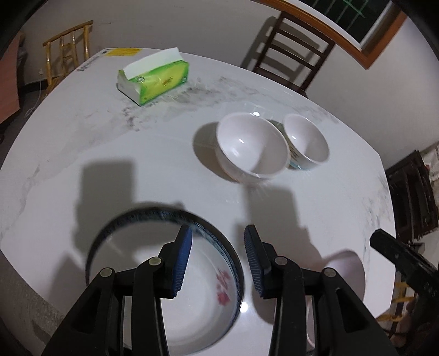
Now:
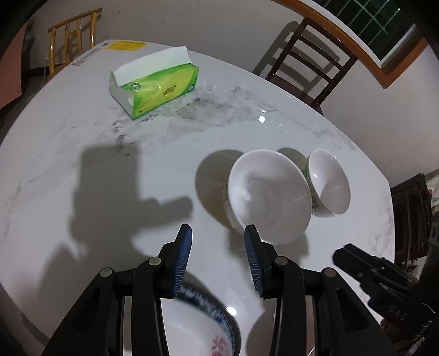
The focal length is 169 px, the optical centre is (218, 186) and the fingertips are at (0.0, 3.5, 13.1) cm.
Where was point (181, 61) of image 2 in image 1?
[175, 58]
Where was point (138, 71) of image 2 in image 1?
[142, 68]
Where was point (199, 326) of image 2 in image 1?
[202, 263]
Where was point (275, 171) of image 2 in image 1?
[256, 131]
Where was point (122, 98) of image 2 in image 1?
[130, 89]
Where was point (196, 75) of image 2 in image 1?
[187, 69]
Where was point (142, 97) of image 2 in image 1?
[146, 87]
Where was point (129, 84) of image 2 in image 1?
[135, 78]
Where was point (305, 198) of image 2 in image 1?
[283, 148]
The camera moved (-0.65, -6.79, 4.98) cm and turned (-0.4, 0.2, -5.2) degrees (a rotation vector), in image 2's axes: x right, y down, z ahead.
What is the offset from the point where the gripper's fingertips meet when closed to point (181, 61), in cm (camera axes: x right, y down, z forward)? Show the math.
In image 1: (175, 58)
Lens distortion: too large to triangulate
Depth by eye ≈ 21.5 cm
Right of the camera ≈ -6.0 cm
Down from the camera ≈ -20.4 cm
From the fingertips = (right, down, depth) - fingertips = (-6.0, -20.4, 21.5) - (0.0, 3.5, 13.1) = (-6.0, -23.9, 8.4) cm
Between the fingers? no
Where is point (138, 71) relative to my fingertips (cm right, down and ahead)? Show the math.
In image 1: (142, 68)
Lens distortion: too large to triangulate
Depth by eye ≈ 18.2 cm
Right of the camera ≈ -11.6 cm
Down from the camera ≈ -16.7 cm
From the fingertips = (right, down, depth) - fingertips = (-11.6, -16.7, 18.2) - (0.0, 3.5, 13.1) = (-11.6, -20.2, 5.1) cm
Between the fingers? no
